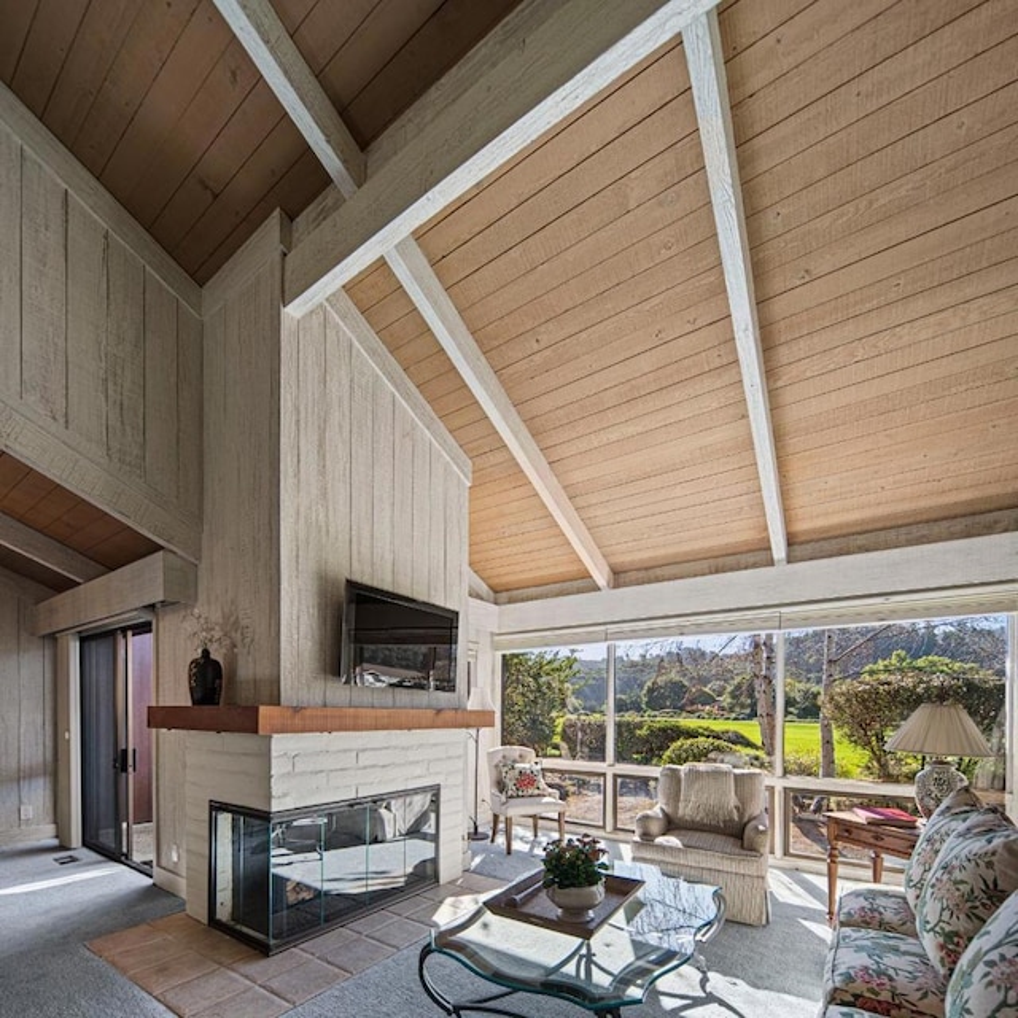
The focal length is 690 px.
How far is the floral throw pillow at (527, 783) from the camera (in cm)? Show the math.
Opposite edges: (500, 789), (548, 789)
Actual span: about 38.2 cm
Apparent span = 548 - 500 = 48 px
Distance from the camera = focal length * actual span / apparent span = 690 * 38.2 / 48 = 549.1 cm
